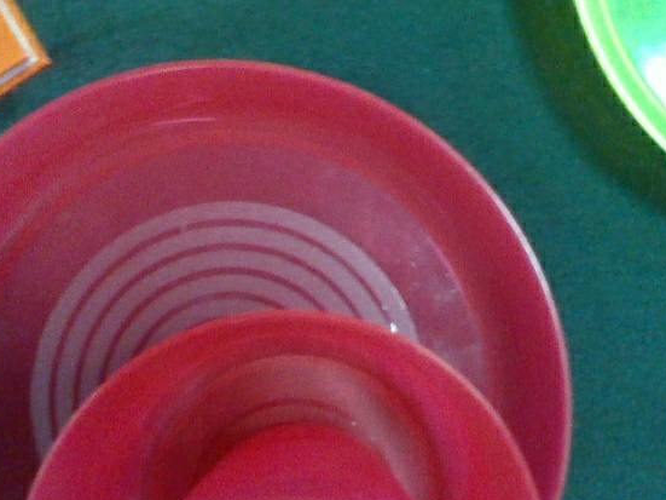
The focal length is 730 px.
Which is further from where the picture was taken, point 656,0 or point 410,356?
point 656,0

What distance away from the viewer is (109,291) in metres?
0.21

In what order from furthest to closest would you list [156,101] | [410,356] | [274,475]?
1. [156,101]
2. [410,356]
3. [274,475]

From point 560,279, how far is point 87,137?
0.14m

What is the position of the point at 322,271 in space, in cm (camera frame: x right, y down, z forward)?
(-0.3, 0.6, 21.3)

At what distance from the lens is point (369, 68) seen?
21.5cm

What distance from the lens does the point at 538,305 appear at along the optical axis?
0.647ft

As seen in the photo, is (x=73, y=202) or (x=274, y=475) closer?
(x=274, y=475)

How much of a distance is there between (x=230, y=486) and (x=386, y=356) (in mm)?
64

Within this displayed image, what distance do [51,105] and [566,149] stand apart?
0.14 metres

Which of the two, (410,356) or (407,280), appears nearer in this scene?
(410,356)

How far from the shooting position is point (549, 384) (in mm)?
199

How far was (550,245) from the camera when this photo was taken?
215 mm

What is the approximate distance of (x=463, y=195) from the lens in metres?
0.20

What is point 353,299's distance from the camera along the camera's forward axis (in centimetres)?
21.2

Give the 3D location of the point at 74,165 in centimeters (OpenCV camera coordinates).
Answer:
(-7.3, -2.4, 20.8)

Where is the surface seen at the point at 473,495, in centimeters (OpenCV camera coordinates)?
(3.7, 6.5, 19.6)

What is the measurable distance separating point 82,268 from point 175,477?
0.214 ft

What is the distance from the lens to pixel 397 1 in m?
0.21

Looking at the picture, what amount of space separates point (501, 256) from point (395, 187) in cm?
3.5

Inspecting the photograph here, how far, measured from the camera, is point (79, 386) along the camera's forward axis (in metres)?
0.21

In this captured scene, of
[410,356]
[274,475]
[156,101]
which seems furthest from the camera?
[156,101]

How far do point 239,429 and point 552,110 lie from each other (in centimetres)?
12.8
